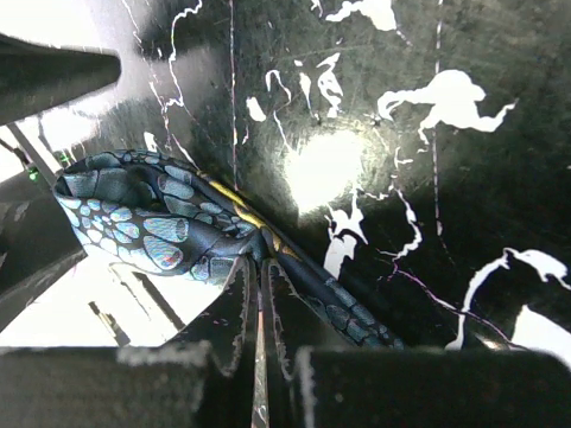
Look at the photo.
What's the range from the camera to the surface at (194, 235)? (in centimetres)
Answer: 14.8 cm, roughly.
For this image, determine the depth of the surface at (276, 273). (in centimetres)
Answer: Approximately 12.6 cm.
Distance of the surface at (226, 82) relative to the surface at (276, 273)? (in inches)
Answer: approx 2.1 in
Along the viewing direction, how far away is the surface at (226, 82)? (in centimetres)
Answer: The depth is 12.0 cm.
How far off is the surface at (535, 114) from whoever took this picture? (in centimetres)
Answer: The surface at (535, 114) sits about 6.3 cm away.
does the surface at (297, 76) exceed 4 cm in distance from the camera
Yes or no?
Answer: yes
